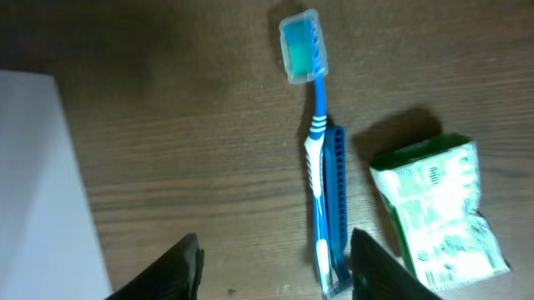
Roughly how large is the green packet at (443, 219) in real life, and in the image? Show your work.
Real span ~ 8.9 cm
Edges: (418, 144), (465, 284)
Span in pixels = sqrt((465 - 418)**2 + (284 - 144)**2) = 148 px
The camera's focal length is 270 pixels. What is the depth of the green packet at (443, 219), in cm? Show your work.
Depth = focal length * real span / span in pixels = 270 * 8.9 / 148 = 16.2 cm
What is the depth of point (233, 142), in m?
0.175
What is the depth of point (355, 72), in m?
0.167
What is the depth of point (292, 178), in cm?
18.0
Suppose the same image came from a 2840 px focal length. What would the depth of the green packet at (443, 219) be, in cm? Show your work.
Depth = focal length * real span / span in pixels = 2840 * 8.9 / 148 = 170.8 cm
